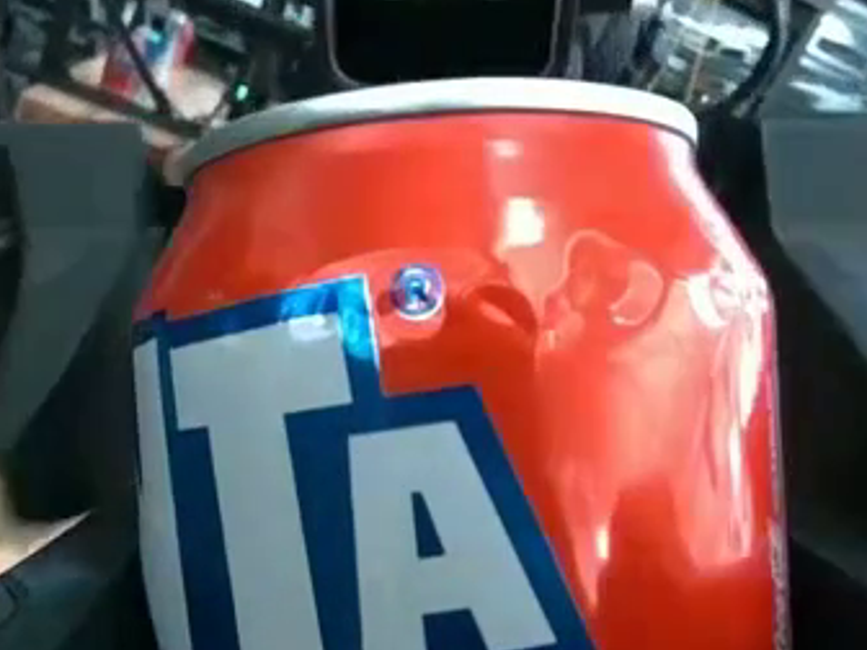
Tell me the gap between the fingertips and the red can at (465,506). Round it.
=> 2 in
